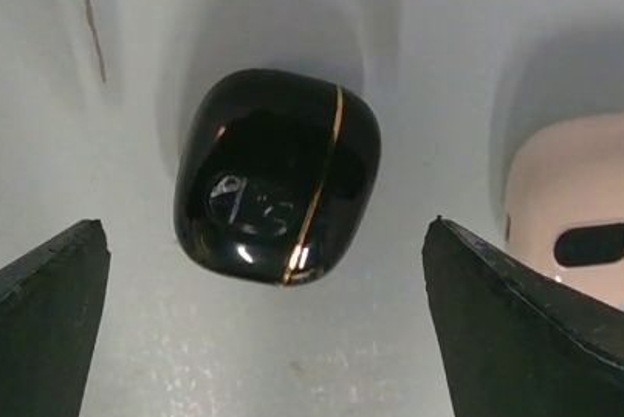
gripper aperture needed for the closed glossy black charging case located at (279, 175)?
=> about 44 mm
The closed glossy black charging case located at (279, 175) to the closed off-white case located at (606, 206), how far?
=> about 77 mm
